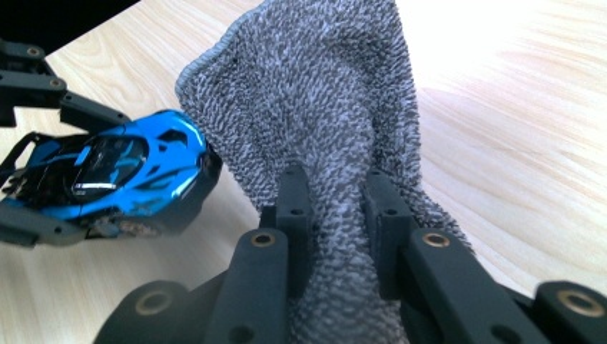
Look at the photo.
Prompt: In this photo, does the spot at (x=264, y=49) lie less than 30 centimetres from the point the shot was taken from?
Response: yep

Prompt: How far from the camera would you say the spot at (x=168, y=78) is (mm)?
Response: About 325 millimetres from the camera.

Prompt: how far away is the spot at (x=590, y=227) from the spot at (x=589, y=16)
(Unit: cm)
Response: Estimated: 19.2 centimetres.

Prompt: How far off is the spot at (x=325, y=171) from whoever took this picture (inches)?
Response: Roughly 3.8 inches.

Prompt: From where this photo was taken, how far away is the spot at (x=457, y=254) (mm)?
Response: It's roughly 64 millimetres from the lens.

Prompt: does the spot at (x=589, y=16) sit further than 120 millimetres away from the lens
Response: yep

